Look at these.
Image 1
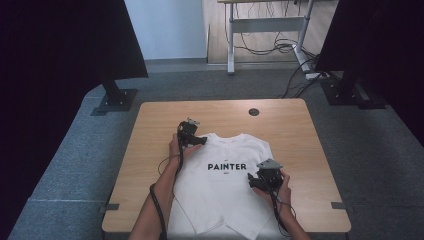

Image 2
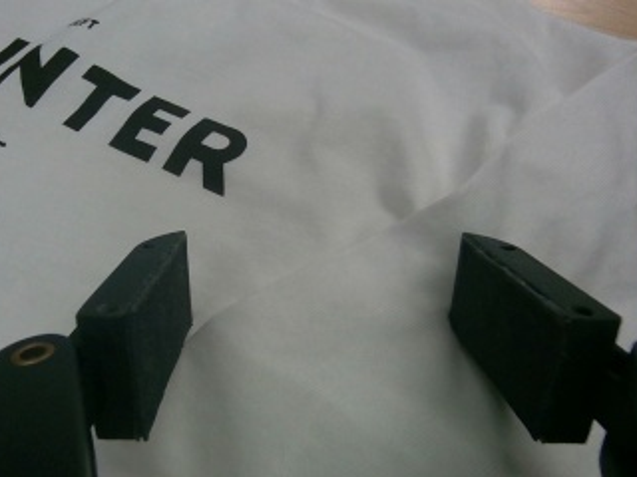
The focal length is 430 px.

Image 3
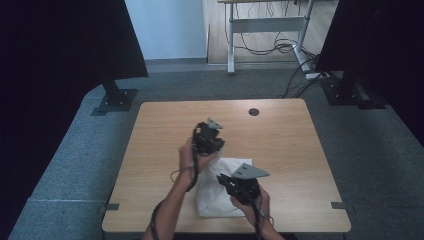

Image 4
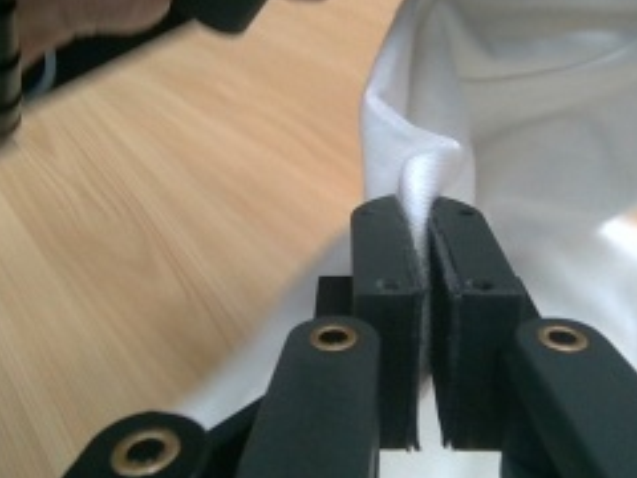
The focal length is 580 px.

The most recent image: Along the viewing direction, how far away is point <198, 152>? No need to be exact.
36 cm
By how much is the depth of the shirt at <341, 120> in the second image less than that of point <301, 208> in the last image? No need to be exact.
17 cm
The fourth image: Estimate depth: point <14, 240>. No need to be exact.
34 cm
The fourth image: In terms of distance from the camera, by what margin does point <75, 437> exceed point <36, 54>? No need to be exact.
11 cm
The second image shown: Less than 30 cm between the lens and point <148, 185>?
yes
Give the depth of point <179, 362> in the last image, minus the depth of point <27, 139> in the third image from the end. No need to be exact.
13 cm
